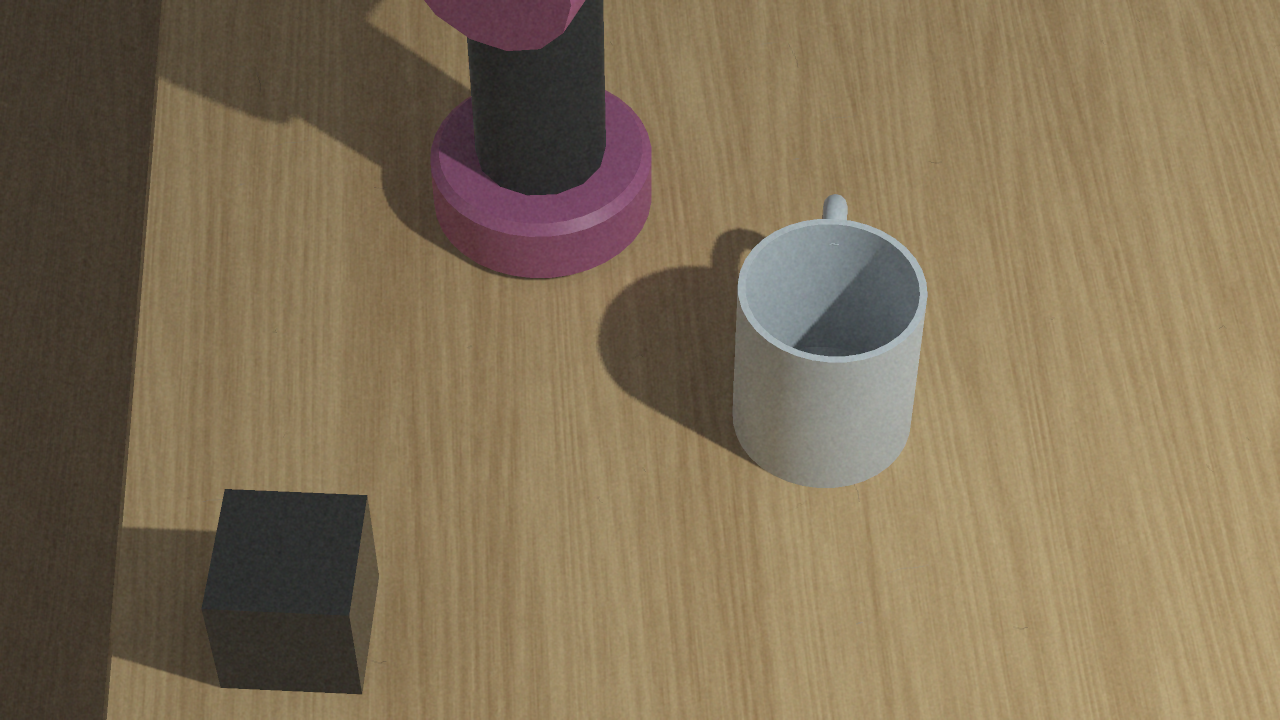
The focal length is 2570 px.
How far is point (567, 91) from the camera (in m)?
1.07
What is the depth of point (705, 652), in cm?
100.5
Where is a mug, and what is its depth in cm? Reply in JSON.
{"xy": [827, 312], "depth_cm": 107.9}
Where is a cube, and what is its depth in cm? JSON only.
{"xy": [291, 591], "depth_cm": 95.7}
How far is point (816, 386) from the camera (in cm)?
100.4
